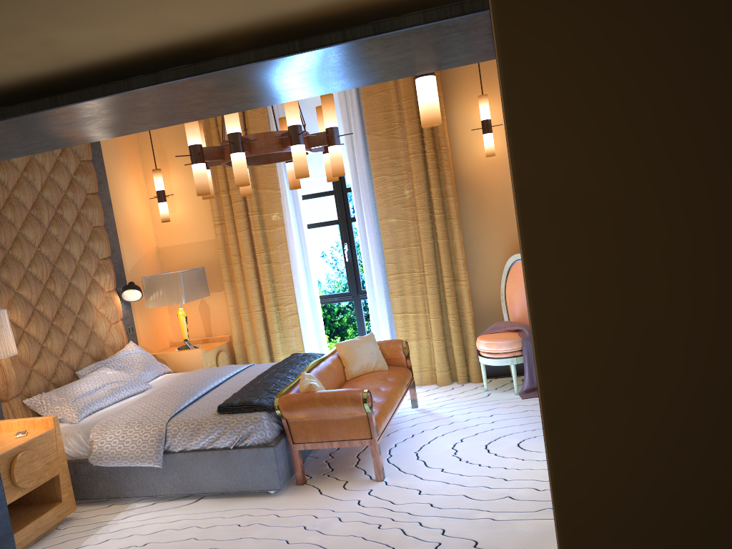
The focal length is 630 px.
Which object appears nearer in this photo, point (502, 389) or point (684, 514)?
point (684, 514)

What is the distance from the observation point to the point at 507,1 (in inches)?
44.0

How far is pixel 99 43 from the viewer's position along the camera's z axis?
1.71 m

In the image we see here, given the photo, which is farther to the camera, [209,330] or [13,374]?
[209,330]

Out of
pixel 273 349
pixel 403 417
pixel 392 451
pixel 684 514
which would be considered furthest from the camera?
pixel 273 349

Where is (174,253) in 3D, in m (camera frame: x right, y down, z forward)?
(-2.01, -0.36, 6.64)

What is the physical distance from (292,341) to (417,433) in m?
2.01

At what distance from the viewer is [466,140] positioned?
5821 mm

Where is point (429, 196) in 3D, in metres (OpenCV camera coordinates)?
(0.59, -0.84, 5.82)

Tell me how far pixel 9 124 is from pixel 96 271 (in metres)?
3.72

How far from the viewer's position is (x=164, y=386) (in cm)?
488

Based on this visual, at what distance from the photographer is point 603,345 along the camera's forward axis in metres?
1.16

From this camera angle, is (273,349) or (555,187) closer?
(555,187)

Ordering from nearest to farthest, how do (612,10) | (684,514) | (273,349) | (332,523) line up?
(612,10)
(684,514)
(332,523)
(273,349)

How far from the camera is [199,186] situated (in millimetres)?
4025

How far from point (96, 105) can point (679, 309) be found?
1771 millimetres

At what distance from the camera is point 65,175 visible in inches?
209

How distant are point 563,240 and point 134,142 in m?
6.19

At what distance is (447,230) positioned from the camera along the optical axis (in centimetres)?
583

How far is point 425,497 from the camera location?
12.0ft

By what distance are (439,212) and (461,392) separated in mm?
1623

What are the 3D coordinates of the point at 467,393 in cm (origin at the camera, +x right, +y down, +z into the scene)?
(89, 93, 558)

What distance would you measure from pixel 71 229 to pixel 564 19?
5100 millimetres
